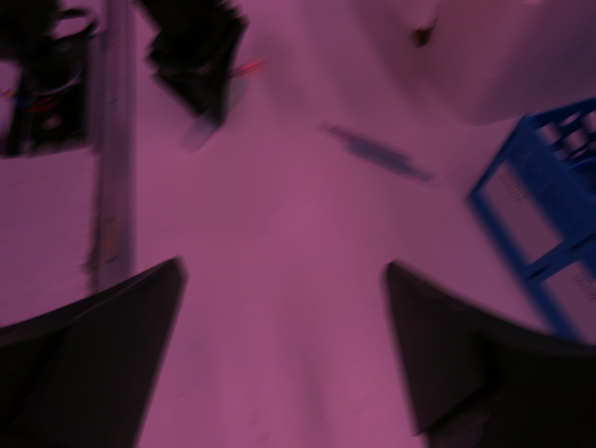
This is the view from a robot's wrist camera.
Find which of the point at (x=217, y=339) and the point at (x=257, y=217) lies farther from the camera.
When the point at (x=217, y=339) and the point at (x=257, y=217) are compared by camera distance, the farther is the point at (x=257, y=217).
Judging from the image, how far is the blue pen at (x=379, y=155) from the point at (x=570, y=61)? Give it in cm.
The actual distance between the blue pen at (x=379, y=155) and the point at (x=570, y=61) is close to 22.8 cm.
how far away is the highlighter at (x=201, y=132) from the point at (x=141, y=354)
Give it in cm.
The real-world distance between the point at (x=141, y=354) and the highlighter at (x=201, y=132) is approximately 38.3 cm.
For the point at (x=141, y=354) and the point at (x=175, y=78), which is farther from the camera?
Comparing how far the point at (x=141, y=354) and the point at (x=175, y=78) are from the camera, the farther is the point at (x=175, y=78).
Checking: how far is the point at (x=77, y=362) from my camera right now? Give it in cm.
From the lens, the point at (x=77, y=362) is about 7.9 cm away.
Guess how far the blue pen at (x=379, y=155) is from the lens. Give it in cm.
The range from the camera to the blue pen at (x=379, y=155) is 42.6 cm.
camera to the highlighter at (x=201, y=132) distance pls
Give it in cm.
In camera coordinates, the highlighter at (x=201, y=132) has a depth of 45.2 cm.
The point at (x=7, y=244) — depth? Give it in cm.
The photo places the point at (x=7, y=244) at a depth of 39.1 cm.
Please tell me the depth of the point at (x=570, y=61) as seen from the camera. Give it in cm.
The point at (x=570, y=61) has a depth from the camera of 39.5 cm.
